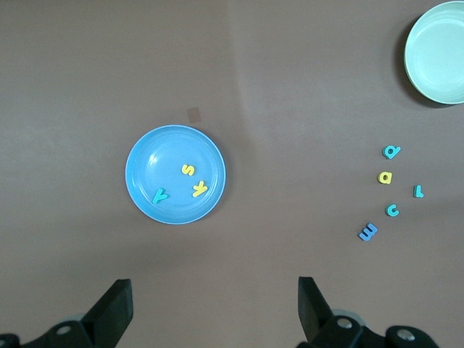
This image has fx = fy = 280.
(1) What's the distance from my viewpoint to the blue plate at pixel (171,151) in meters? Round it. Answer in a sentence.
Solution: In camera coordinates, the blue plate at pixel (171,151) has a depth of 0.57 m.
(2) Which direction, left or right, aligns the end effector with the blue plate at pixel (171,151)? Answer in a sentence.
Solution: With the gripper as reference, the blue plate at pixel (171,151) sits to the left.
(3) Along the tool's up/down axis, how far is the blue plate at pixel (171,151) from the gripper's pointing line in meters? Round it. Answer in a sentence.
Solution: The up/down move of the end effector in its own frame that lines it up with the blue plate at pixel (171,151) is 0.08 m up.
